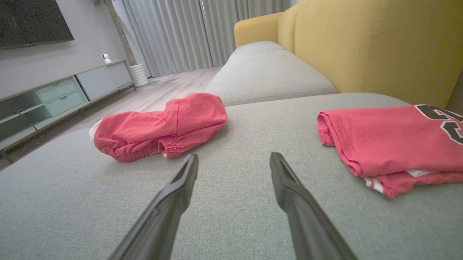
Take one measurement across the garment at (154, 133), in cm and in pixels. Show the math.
True size ≈ 24.1 cm
Edges: (97, 148), (227, 115)
Apparent size = √((227 - 97)² + (148 - 115)²) = 134 px
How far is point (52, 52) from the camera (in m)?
2.047
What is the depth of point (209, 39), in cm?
344.3
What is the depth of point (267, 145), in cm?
29.9
